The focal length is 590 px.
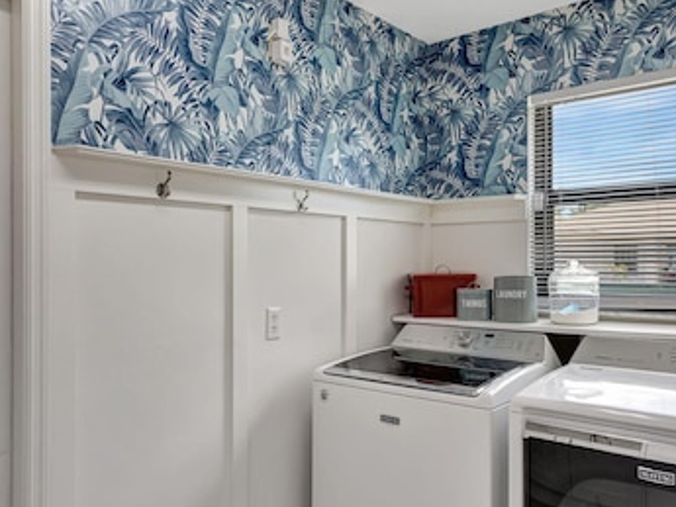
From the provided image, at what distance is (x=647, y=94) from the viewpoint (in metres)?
2.52

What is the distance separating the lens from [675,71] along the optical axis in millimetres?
2385

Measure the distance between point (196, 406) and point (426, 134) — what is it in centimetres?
186

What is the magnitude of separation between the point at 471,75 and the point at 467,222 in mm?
722

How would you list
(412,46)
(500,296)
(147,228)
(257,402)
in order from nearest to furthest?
(147,228) → (257,402) → (500,296) → (412,46)

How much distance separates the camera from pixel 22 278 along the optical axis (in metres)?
1.49

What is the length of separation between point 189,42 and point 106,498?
1.42 metres

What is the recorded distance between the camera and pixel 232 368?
2016mm

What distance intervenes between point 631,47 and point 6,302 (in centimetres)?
249

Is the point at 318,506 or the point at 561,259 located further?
the point at 561,259

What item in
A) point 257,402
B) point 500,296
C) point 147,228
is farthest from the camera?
point 500,296

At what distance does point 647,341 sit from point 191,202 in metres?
1.64

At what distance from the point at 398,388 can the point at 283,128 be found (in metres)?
1.06

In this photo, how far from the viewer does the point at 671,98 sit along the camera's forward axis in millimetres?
2466

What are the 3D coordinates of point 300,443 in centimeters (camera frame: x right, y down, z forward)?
(-15, 74, 230)

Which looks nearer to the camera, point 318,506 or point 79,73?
point 79,73

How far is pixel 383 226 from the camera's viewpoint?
2715 millimetres

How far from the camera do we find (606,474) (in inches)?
64.1

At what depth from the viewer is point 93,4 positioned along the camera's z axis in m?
1.62

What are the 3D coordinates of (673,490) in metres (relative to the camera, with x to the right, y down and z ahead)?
(0.83, 0.59, 1.53)

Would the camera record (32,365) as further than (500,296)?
No

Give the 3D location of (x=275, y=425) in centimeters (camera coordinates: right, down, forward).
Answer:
(-24, 64, 219)

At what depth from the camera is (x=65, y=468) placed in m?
1.56
